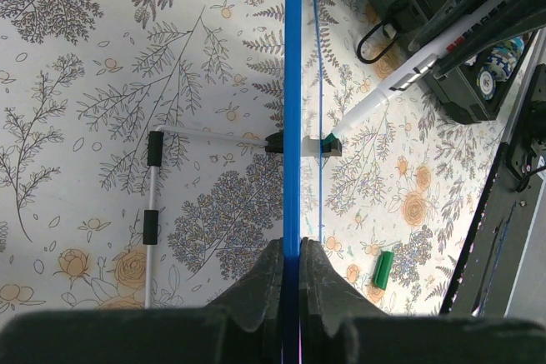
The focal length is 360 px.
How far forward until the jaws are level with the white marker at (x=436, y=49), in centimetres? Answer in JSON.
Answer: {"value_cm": 7.0}
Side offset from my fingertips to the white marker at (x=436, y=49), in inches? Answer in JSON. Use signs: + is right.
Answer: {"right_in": 2.4}
